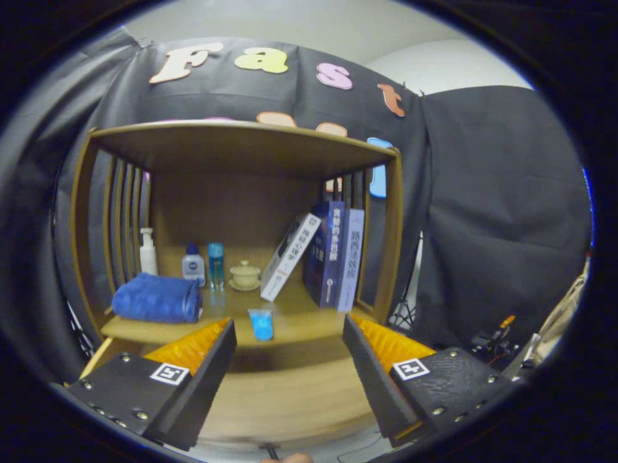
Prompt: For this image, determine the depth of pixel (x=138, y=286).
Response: about 12.0 in

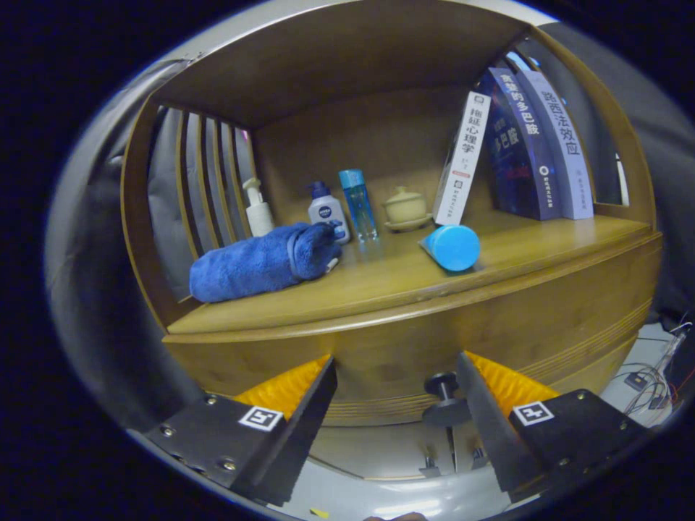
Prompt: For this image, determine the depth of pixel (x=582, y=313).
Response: about 4.1 in

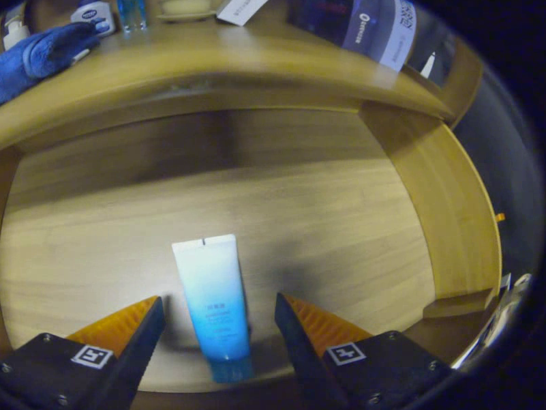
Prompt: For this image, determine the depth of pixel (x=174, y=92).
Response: about 3.5 in

